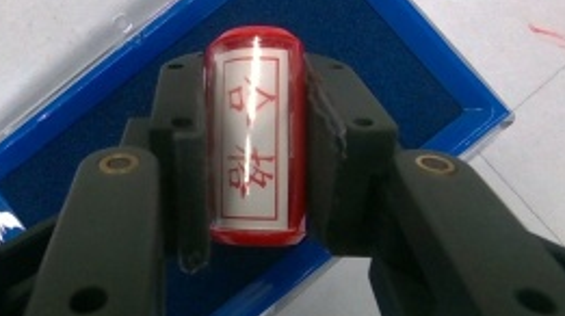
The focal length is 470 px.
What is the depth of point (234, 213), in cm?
10.0
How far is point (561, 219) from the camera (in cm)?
13.7
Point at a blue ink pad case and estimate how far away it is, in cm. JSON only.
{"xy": [366, 42], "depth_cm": 13.1}
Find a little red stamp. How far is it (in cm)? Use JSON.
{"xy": [256, 141], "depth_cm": 10.1}
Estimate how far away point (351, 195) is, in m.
0.086
